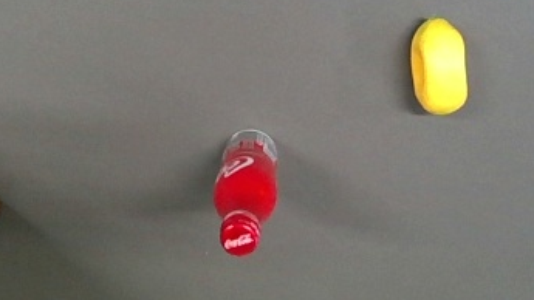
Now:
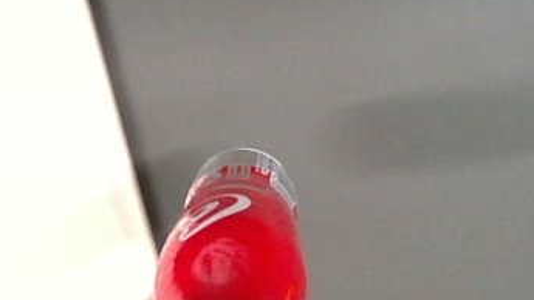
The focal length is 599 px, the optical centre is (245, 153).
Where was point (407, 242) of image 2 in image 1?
[194, 8]
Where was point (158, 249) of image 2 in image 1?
out of view
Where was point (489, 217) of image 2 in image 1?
[264, 11]
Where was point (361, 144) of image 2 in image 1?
out of view
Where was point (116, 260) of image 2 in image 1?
out of view
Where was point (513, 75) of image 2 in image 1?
out of view
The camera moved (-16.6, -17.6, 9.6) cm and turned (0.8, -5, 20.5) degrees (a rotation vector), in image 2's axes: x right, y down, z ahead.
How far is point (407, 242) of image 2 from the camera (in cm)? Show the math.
Same point in image 1: (194, 8)
Lens distortion: small
Corrected for the turn = (194, 8) rotated by (-0.8, 5, -20.5) degrees = (200, 35)
Parallax in x = 200 − 407 = -207 px
Pixels from centre = 200 − 245 = -45 px
Depth = (focal length × move right − pixels from centre × move ahead) / parallax = (599 × (-16.6) − (-45) × 9.6) / (-207) = (-9943.4 − (-432)) / (-207) = -9511.4 / (-207) = 45.9 cm
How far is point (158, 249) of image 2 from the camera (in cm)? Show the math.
Same point in image 1: out of view, so can't triangulate
Depth ≈ 46.0 cm
